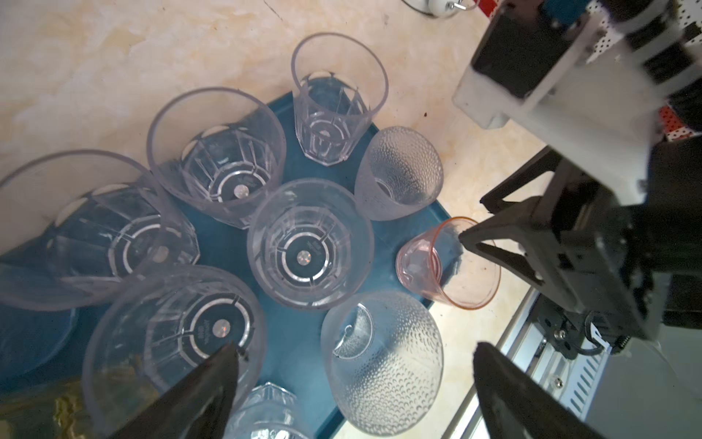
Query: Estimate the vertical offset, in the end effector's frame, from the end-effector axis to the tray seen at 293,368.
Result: 5.0 in down.
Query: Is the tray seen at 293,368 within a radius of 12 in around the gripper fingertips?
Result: Yes.
